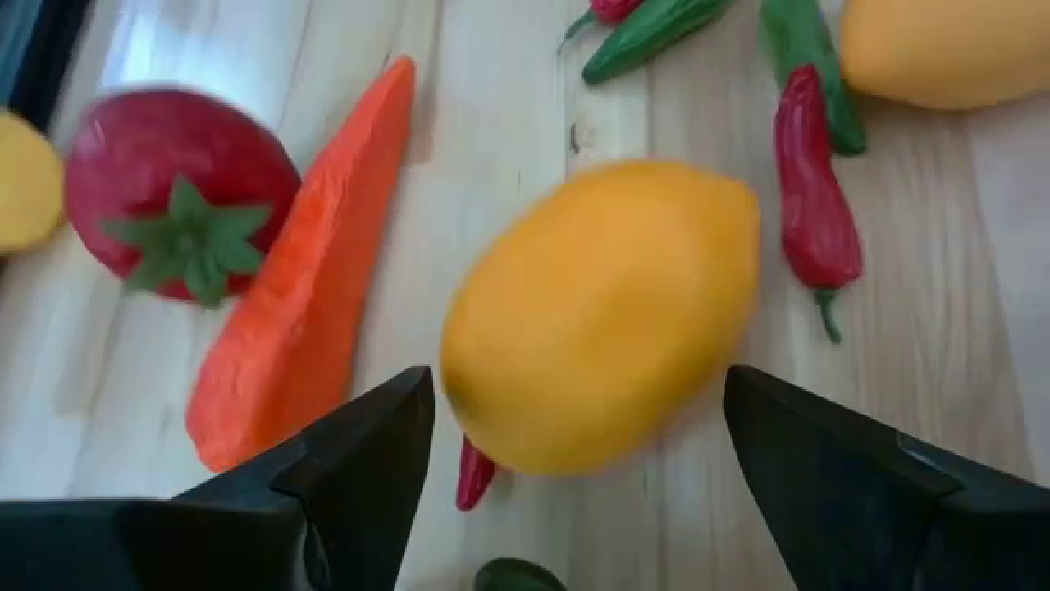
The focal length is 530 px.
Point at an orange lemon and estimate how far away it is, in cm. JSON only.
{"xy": [599, 311], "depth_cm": 10.3}
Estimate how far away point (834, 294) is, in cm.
12.9
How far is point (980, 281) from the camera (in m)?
0.120
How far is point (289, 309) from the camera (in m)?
0.154
